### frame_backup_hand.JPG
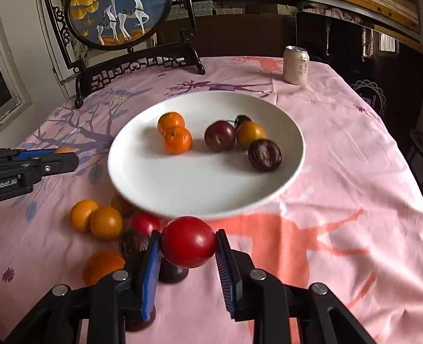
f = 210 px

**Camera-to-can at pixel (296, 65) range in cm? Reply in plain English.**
Close to 41.3 cm.

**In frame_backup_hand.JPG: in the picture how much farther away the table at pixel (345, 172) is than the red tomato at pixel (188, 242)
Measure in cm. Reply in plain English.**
I'd say 13.2 cm.

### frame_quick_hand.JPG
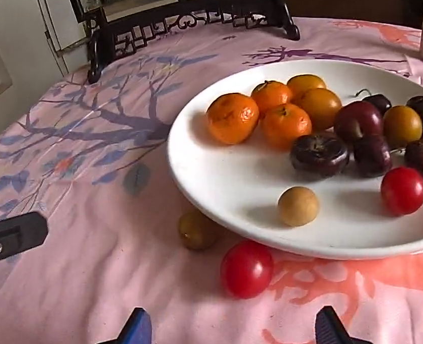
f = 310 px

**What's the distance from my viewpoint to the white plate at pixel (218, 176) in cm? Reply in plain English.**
I'd say 23.1 cm.

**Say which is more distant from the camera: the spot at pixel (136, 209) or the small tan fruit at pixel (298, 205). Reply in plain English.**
The spot at pixel (136, 209) lies farther out.

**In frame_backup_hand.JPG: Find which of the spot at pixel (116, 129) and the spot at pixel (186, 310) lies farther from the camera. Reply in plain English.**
Farther: the spot at pixel (116, 129)

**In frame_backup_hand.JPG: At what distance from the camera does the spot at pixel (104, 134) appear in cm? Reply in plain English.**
It's 34.8 cm away.

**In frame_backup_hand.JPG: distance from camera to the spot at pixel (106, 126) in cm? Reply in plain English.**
The depth is 37.0 cm.

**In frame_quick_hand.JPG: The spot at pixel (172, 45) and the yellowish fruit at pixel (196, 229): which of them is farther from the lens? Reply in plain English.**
That's the spot at pixel (172, 45).

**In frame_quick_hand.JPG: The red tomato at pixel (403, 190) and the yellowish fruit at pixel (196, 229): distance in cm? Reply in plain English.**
That's roughly 12.8 cm.

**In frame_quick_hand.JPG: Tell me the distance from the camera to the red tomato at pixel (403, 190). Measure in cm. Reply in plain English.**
About 16.1 cm from the camera.

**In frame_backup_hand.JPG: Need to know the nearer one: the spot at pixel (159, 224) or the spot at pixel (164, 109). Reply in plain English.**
The spot at pixel (159, 224) is nearer.

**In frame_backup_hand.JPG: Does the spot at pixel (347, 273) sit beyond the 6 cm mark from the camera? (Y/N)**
Y.

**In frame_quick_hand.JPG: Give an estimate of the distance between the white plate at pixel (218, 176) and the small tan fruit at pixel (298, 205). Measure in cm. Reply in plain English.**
About 7.5 cm.

